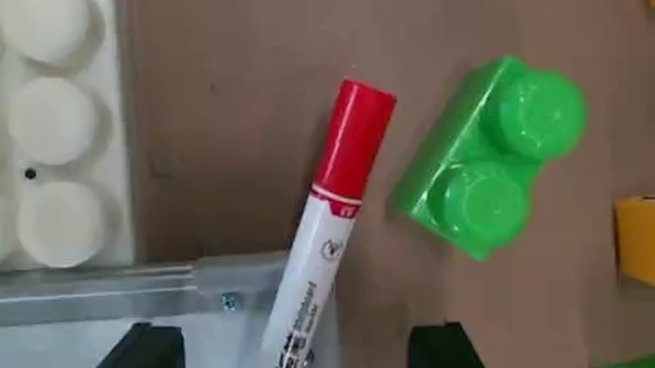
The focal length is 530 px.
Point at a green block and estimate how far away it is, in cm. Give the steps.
Position in the image: (515, 116)
Edges: (441, 236), (545, 71)
Span in the image = √((545 − 441)² + (236 − 71)²) = 195 px
True span ≈ 5.8 cm
Depth = focal length × true span ÷ span in the image = 530 × 5.8 ÷ 195 = 15.8 cm
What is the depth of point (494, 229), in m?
0.152
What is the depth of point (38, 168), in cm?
16.7
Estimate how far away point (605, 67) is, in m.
0.212
